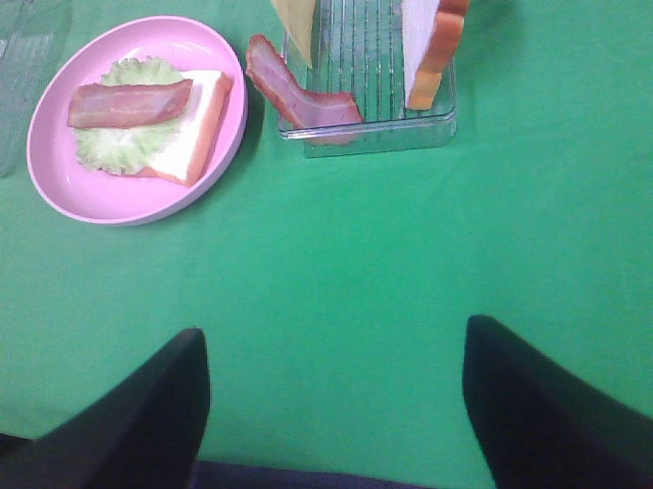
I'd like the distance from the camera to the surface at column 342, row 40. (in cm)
45.9 cm
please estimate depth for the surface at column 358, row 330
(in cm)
36.3 cm
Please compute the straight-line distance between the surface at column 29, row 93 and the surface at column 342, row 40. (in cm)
32.4 cm
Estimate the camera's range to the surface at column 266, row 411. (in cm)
36.0 cm
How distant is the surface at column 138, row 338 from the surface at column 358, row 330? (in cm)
17.6 cm
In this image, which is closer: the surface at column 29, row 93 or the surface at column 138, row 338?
the surface at column 138, row 338
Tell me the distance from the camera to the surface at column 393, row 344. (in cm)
35.4 cm
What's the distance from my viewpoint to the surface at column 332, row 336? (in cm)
36.7 cm
